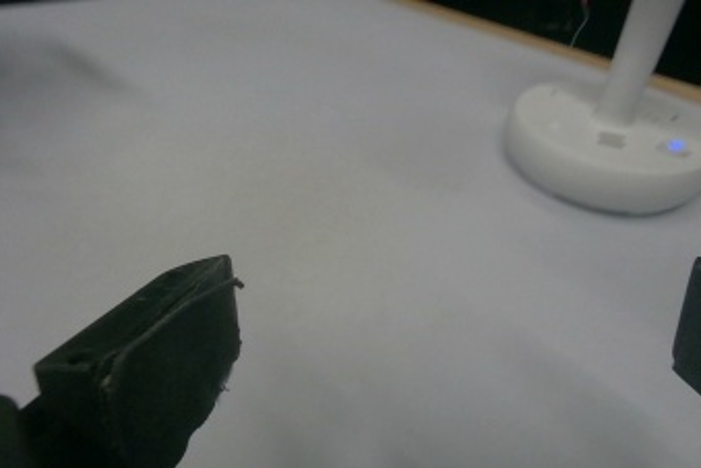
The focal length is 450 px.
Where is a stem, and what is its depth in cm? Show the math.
Pixel: (631, 63)
Endpoints: (615, 50), (654, 63)
Span in the image = √((654 − 615)² + (63 − 50)²) = 41 px
Real span ≈ 2.1 cm
Distance from the camera = focal length × real span / span in the image = 450 × 2.1 / 41 = 23.0 cm
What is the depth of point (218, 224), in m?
0.216
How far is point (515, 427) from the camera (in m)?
0.151
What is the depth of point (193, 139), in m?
0.272
